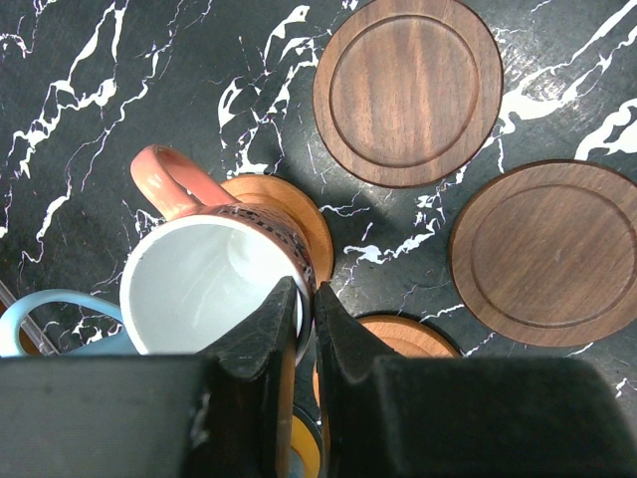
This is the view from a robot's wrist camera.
In terms of distance to the camera, which is greater: the surface at (452, 327) or the orange-brown cup at (214, 289)?
=> the surface at (452, 327)
what is distance of the surface at (275, 78) to the camera
Give it in centimeters.
=> 21.0 cm
Depth estimate for the surface at (559, 254), please. Give it in centimeters.
=> 17.8 cm
Which of the surface at (617, 198) and the surface at (416, 328) is at the front, depth-wise?
=> the surface at (617, 198)
